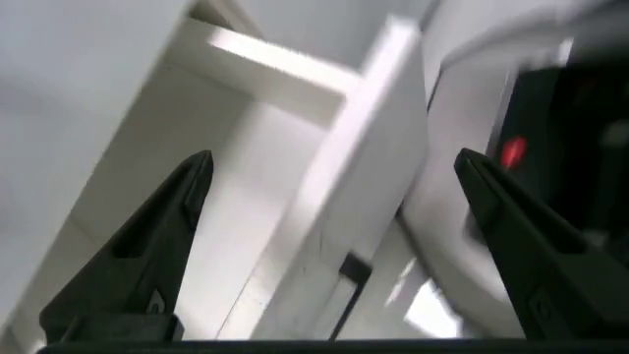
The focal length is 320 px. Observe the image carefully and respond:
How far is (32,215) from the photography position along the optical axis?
0.647 ft

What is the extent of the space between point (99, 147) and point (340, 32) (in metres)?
0.283

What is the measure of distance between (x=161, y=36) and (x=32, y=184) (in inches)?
4.72

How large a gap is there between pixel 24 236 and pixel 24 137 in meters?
0.066

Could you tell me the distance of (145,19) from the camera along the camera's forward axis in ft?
0.654

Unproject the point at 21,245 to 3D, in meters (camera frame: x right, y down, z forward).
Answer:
(-0.183, 0.038, 0.199)

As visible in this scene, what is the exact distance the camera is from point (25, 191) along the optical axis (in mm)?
188

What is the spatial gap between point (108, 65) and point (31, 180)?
81 mm

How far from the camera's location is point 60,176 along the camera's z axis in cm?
20.0

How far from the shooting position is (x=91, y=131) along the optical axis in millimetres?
203

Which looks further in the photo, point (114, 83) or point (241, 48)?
point (241, 48)

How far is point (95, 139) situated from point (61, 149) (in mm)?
20

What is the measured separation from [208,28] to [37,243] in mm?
196

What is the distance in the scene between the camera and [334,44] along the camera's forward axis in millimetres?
376

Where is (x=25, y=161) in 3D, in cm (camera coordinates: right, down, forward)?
(-16.5, -1.3, 18.2)

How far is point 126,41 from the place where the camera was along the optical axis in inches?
7.73

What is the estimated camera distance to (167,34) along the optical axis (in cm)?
21.6

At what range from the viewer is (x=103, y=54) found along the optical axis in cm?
19.0

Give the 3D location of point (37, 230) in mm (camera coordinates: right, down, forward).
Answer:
(-177, 29, 204)
